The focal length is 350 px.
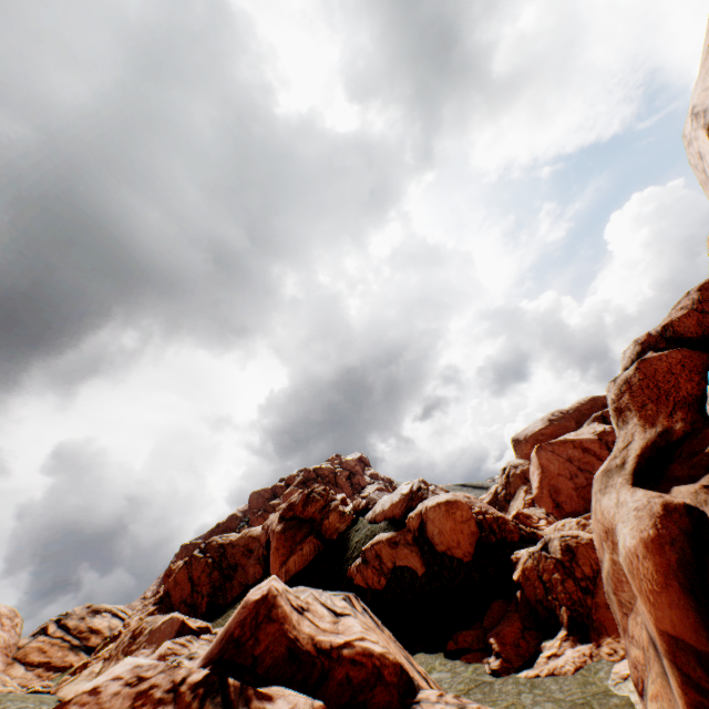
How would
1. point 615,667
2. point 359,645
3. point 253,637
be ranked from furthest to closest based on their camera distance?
point 615,667
point 359,645
point 253,637

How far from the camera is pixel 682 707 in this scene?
608 centimetres

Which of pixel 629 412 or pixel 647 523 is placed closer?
pixel 647 523

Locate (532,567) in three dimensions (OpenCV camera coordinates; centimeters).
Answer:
(1240, 1487, 2472)

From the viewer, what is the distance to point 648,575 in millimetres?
6836

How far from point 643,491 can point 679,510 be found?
1.53 m

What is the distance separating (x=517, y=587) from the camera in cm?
2533

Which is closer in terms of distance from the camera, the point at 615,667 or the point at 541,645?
the point at 615,667

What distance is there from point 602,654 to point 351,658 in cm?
1542

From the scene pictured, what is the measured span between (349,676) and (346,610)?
4.02 meters

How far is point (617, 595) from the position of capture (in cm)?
980

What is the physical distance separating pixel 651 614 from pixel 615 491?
13.7 feet

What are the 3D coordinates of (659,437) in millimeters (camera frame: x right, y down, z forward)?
(9053, 2448, 10516)

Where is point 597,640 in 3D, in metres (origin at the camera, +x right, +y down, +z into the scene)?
(13.20, 15.55, 19.25)

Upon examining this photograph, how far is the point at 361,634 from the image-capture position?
13.6m

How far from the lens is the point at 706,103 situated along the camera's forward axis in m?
6.77

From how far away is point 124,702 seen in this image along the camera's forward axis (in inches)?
345

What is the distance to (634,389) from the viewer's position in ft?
40.9

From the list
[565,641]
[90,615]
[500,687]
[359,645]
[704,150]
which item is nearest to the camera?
[704,150]

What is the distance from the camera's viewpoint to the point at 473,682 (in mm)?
19641

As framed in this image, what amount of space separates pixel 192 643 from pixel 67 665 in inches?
1929

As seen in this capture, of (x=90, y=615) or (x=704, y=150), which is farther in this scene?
(x=90, y=615)

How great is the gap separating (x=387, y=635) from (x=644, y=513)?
15.3 metres
